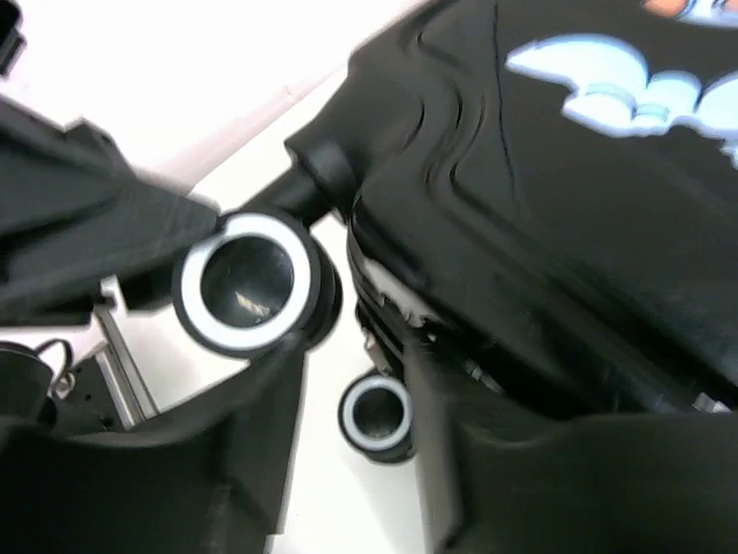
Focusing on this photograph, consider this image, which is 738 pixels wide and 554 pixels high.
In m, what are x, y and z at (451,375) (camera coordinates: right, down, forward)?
(0.018, 0.021, 0.102)

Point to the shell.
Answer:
[555,174]

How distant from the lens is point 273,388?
101 millimetres

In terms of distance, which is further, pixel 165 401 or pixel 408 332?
pixel 165 401

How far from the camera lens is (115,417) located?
0.41m

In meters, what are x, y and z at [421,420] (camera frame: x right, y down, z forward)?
(0.011, 0.032, 0.102)

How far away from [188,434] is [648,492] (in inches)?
2.35

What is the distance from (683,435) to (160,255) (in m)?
0.16

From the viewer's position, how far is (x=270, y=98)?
633 mm

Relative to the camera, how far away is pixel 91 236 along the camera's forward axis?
0.16 metres

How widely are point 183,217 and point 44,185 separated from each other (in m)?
0.05

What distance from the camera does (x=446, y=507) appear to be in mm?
71

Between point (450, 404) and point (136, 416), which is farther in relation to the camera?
point (136, 416)

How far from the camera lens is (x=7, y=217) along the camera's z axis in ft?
0.52

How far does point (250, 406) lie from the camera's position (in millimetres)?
86

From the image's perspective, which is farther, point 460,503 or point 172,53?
point 172,53

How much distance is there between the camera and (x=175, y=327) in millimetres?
456

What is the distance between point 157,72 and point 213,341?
51.3 centimetres
